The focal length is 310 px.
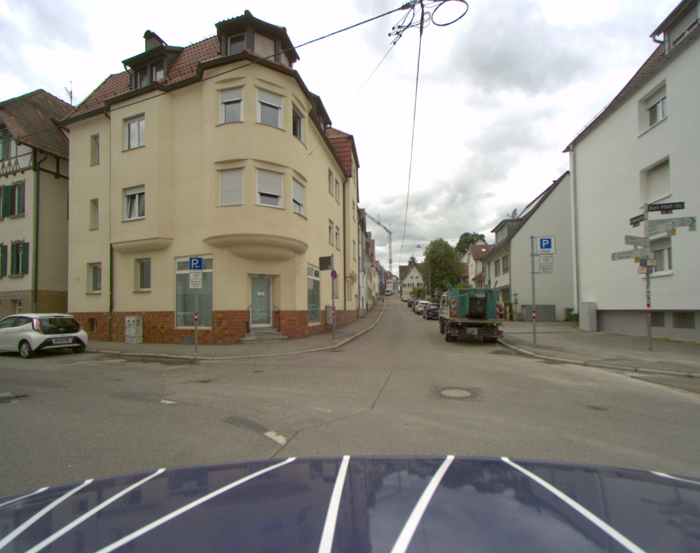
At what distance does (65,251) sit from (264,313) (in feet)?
44.4

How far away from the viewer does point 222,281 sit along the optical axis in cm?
1165

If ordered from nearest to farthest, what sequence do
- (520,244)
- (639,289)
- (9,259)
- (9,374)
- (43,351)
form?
(9,374), (43,351), (639,289), (9,259), (520,244)

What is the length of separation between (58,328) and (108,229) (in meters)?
4.87

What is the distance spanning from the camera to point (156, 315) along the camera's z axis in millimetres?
12583

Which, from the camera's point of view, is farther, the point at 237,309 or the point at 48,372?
the point at 237,309

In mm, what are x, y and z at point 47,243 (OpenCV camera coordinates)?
(-16207, -1692, 16544)

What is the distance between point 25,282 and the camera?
52.0ft

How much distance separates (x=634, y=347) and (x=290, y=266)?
1316cm

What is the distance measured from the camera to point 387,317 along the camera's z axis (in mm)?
34179

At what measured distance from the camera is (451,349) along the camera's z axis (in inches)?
478

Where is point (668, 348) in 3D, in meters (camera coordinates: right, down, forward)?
(10.91, 2.48, 10.51)

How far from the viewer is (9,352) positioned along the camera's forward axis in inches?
385

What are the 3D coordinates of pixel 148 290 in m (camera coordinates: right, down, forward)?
(-9.83, 0.70, 14.93)

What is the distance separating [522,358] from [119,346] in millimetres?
15483

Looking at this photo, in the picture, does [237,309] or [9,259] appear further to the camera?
[9,259]

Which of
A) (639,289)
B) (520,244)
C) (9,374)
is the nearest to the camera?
(9,374)

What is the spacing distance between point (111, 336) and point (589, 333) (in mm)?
21941

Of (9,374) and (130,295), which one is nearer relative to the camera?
(9,374)

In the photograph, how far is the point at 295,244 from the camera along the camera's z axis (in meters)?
12.2

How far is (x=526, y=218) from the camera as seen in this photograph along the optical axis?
2462 cm

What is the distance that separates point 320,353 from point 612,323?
43.2ft

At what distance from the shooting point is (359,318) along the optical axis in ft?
103
